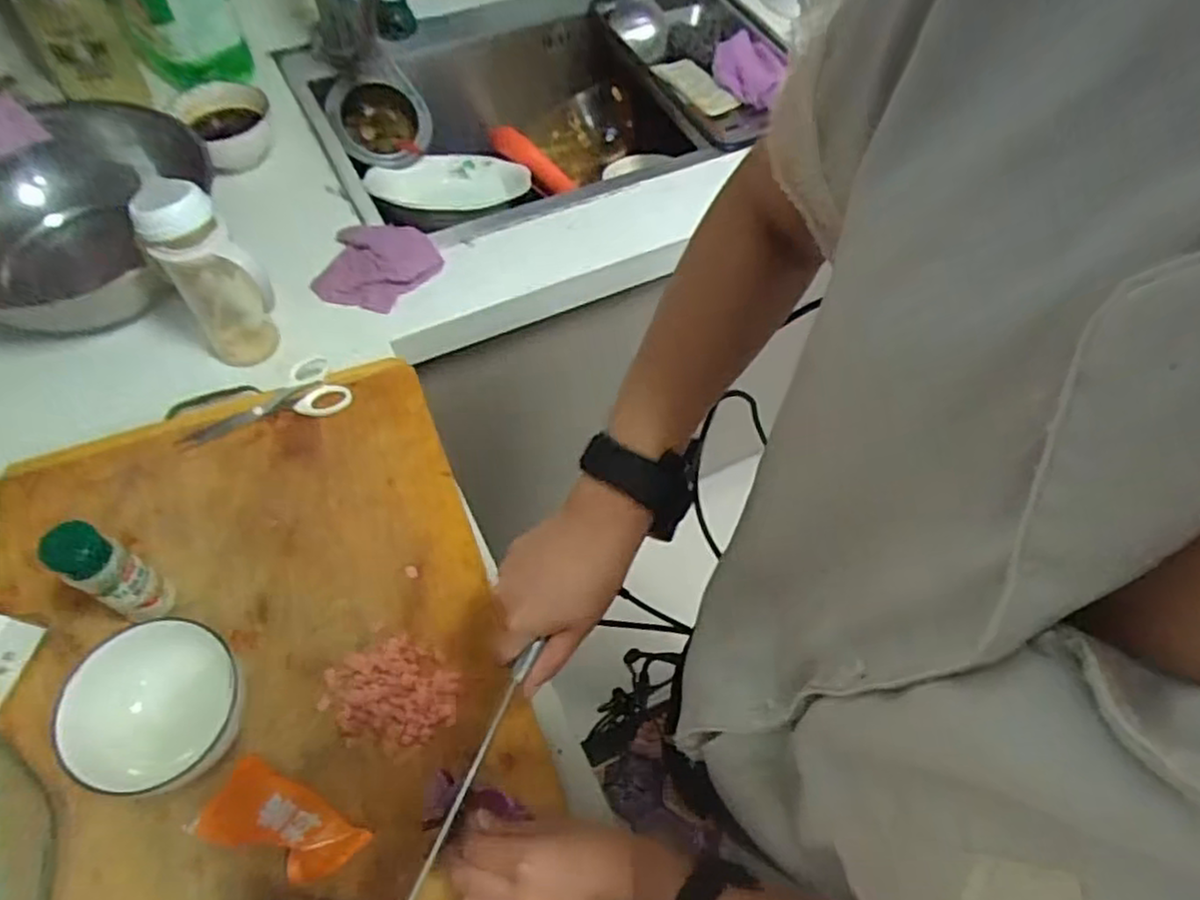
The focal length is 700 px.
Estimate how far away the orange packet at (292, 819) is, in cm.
47.0
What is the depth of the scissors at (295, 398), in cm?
64.2
